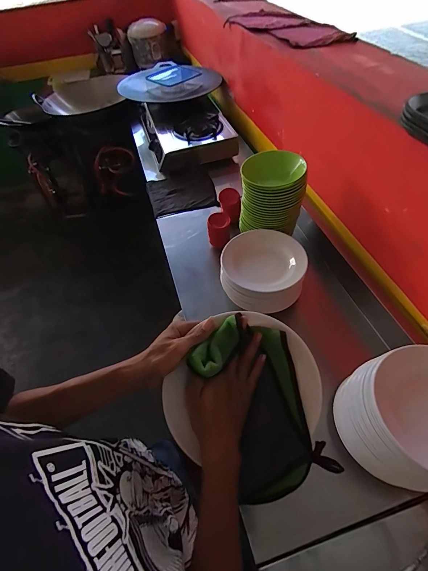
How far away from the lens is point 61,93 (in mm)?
2162

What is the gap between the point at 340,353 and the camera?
2.662 feet

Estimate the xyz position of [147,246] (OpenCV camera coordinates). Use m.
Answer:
(-0.574, -0.339, 2.496)

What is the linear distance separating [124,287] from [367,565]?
6.137ft

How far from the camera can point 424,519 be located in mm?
535

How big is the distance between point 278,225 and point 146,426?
0.710 metres

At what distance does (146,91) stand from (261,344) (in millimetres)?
1707

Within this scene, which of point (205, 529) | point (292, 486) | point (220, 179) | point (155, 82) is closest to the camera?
point (205, 529)

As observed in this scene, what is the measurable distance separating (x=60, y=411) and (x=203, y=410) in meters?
0.188

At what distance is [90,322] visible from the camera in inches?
76.73

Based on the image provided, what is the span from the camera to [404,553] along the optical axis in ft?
1.664

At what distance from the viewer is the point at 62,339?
1.869 metres

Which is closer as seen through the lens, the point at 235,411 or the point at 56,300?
the point at 235,411

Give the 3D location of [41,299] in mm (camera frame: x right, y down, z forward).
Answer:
(-1230, 100, 2065)

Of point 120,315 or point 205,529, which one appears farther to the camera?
point 120,315

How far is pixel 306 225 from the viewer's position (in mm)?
1167

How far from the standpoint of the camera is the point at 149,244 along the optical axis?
97.89 inches

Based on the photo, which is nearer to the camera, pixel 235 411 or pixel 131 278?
pixel 235 411

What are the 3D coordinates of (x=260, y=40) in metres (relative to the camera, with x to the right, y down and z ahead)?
(0.172, -0.913, 1.077)

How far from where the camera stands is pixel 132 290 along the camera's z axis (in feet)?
6.703

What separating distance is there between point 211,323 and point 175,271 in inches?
23.26

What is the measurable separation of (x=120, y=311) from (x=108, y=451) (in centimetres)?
170.2

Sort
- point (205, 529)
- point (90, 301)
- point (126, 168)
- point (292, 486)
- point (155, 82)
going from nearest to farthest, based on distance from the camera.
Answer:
point (205, 529) → point (292, 486) → point (155, 82) → point (126, 168) → point (90, 301)
